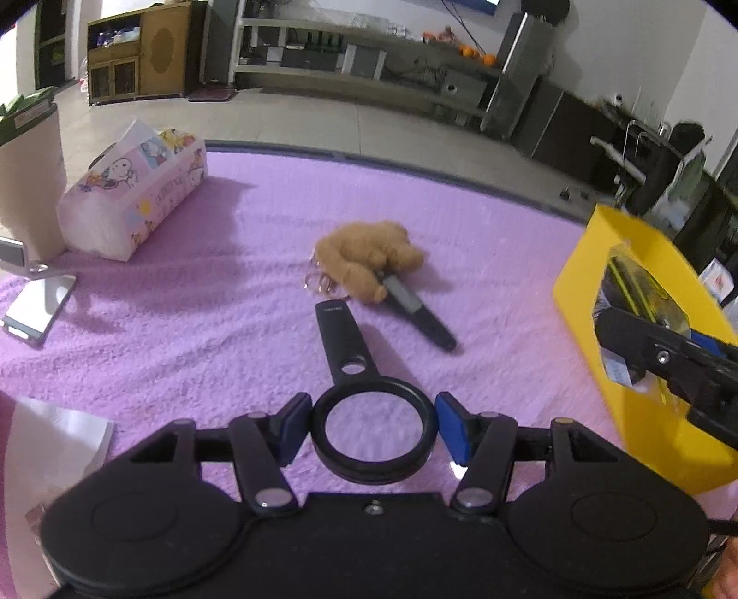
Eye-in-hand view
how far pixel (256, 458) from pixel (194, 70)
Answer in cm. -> Roughly 239.0 cm.
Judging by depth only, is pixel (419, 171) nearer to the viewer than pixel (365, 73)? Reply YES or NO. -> YES
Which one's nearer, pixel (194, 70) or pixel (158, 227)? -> Pixel (158, 227) is the nearer one.
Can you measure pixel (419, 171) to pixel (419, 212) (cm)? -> I'd say 12.6 cm.
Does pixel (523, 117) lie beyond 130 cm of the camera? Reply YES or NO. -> YES
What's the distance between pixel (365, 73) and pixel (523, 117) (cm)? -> Best guess: 113.9 cm.
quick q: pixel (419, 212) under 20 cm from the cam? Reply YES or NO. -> NO
